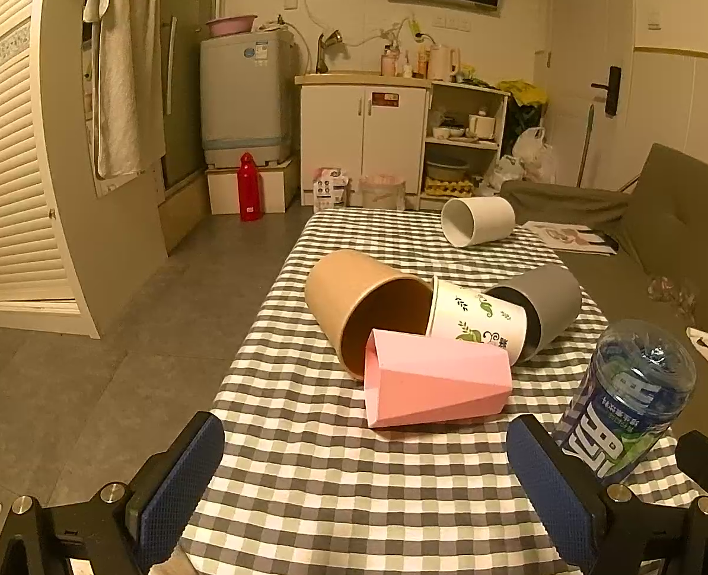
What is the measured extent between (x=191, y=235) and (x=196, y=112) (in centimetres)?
73.0

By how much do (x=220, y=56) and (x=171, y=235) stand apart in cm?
102.0

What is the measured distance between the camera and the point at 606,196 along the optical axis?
1154mm

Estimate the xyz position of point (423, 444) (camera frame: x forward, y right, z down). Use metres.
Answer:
(0.231, 0.047, 0.107)

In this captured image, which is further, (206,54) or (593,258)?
(206,54)

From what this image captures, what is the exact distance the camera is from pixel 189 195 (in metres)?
1.817

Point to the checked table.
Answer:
(378, 532)

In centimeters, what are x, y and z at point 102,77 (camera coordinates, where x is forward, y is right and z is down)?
(87.3, -85.9, -74.0)

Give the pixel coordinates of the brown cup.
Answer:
(360,301)

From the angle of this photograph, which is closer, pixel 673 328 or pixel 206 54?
pixel 673 328

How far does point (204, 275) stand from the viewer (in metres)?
1.450

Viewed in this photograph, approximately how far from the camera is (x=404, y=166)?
204.7 centimetres

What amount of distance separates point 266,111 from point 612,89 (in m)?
1.776

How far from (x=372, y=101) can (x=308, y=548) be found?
2.074 metres

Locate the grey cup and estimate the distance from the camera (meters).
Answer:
[547, 301], 0.279 meters

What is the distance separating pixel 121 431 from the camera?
2.479 ft

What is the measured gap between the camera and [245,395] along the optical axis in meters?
0.264

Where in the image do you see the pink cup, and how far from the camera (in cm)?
(437, 387), 21.7 cm

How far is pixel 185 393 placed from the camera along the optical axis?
0.893m

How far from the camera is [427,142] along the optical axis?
2120mm

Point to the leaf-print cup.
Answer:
[476, 319]

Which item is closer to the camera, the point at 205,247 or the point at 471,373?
the point at 471,373
